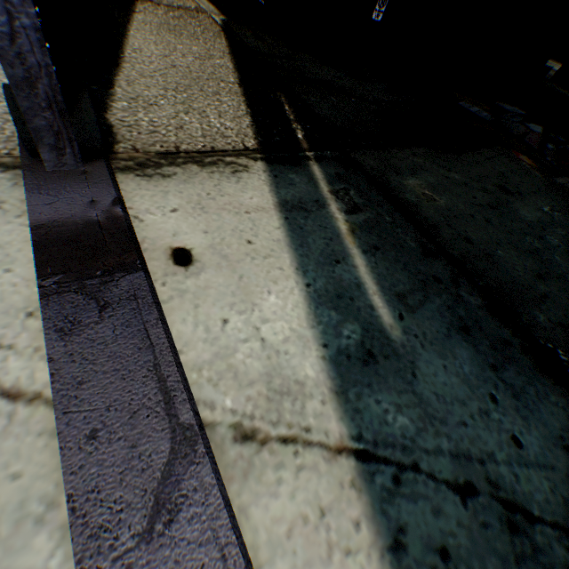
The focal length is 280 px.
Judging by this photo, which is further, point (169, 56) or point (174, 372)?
point (169, 56)

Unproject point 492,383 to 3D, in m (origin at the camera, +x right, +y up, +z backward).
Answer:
(1.37, -0.65, -1.86)

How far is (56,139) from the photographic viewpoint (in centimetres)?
179

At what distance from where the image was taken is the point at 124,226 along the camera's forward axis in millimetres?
1794

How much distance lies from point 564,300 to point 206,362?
127 inches

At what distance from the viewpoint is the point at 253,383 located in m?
1.47

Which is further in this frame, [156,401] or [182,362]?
[182,362]

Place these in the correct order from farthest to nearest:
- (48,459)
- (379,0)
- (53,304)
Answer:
(379,0)
(53,304)
(48,459)

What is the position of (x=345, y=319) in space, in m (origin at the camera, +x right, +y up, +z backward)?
(0.40, -0.23, -1.87)

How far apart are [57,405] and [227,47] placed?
5320 mm

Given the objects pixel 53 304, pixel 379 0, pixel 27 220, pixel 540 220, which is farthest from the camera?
pixel 379 0

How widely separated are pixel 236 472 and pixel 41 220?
5.74 feet

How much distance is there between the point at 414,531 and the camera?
1.26m

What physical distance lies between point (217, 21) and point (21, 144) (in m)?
4.93

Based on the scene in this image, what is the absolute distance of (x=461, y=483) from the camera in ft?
4.72

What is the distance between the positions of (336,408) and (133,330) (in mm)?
1115

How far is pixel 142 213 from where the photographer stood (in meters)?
1.96

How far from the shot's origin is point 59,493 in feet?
3.44

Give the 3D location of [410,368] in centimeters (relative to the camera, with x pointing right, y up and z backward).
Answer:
(78, -52, -177)

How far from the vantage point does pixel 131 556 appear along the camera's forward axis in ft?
3.17

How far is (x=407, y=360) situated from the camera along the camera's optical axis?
180cm

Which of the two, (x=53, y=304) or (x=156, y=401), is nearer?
(x=156, y=401)

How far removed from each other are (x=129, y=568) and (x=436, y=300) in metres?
2.26
